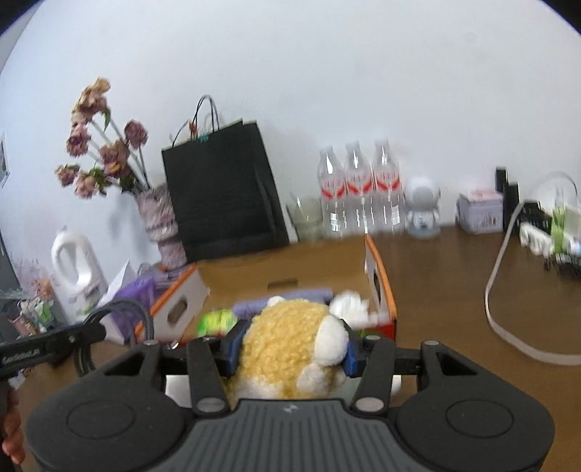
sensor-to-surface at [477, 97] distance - 43.8 centimetres
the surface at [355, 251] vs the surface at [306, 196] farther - the surface at [306, 196]
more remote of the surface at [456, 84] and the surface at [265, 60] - the surface at [265, 60]
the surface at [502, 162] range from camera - 48.6 centimetres
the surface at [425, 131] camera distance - 52.0 centimetres
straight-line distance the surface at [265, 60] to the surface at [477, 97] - 52.5 centimetres
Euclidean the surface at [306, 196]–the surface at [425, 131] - 34.0 centimetres
